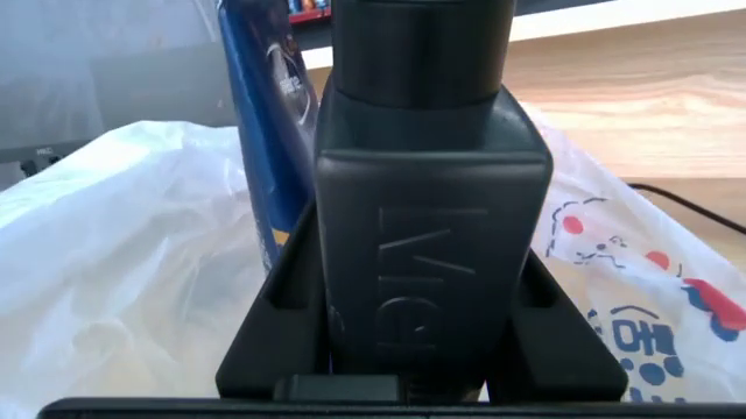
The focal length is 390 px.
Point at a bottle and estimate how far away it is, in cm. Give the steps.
Position in the image: (434, 157)
Endpoints: (316, 188), (546, 188)
Size in pixels = 546 − 316 = 230 px
Physical size ≈ 3.4 cm
Depth = focal length × physical size ÷ size in pixels = 390 × 3.4 ÷ 230 = 5.8 cm
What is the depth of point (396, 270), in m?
0.067
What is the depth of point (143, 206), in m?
0.177
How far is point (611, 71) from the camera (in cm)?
37.1
